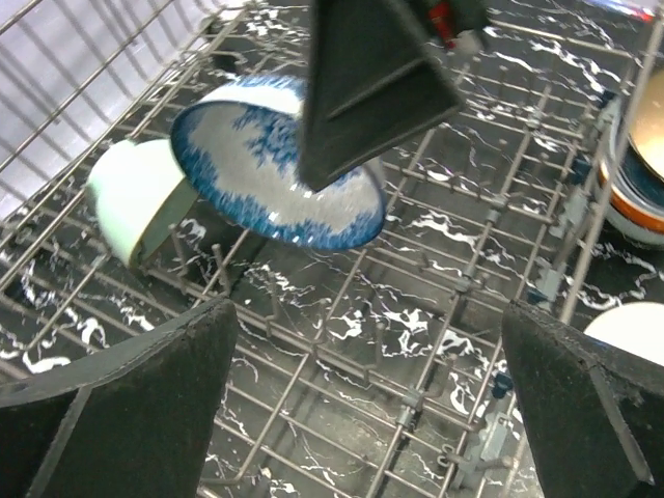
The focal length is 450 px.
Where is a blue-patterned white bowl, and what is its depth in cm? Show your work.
Location: (234, 130)
Opposite edges: (210, 94), (354, 246)
Span in pixels = √((354 − 210)² + (246 − 94)²) = 209 px
Actual span ≈ 11.2 cm
Distance = focal length × actual span / span in pixels = 450 × 11.2 / 209 = 24.1 cm
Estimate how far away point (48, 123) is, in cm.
43.5
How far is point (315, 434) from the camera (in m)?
0.354
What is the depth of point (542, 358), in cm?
11.5
